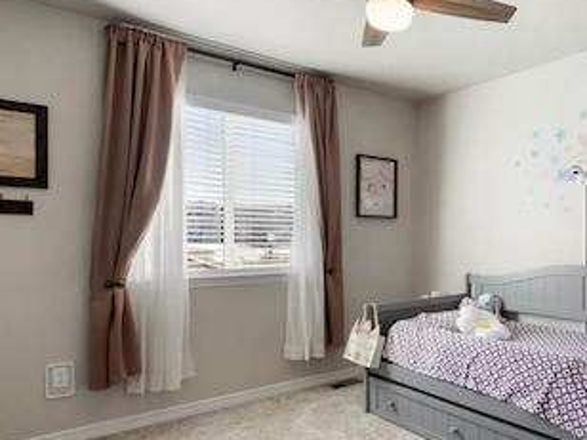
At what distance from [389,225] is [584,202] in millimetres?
1738

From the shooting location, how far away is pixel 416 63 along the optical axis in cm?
349

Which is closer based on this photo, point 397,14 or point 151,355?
point 397,14

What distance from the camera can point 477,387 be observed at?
2.38 m

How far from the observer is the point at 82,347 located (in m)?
3.23

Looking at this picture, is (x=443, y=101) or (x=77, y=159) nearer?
(x=77, y=159)

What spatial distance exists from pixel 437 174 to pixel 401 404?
82.0 inches

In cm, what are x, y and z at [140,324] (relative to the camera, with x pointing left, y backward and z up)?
(88, -330, -64)

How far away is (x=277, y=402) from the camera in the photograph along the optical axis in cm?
357

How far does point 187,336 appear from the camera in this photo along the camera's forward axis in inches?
135

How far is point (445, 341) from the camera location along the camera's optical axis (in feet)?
8.78

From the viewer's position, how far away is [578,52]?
9.86 ft

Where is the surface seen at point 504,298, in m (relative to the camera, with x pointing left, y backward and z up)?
(-1.57, -3.43, -0.58)

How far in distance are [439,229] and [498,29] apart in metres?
1.82

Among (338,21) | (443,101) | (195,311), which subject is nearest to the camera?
(338,21)

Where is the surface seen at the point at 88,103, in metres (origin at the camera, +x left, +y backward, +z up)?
(1.13, -3.26, 0.67)

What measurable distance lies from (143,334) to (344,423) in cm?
134

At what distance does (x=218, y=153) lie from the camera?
3.66m

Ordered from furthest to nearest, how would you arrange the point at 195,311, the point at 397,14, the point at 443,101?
1. the point at 443,101
2. the point at 195,311
3. the point at 397,14

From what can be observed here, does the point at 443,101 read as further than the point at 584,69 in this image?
Yes

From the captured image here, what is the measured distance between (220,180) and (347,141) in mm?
1106

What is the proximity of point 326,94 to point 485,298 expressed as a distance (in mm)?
1983

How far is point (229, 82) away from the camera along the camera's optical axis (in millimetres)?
3678
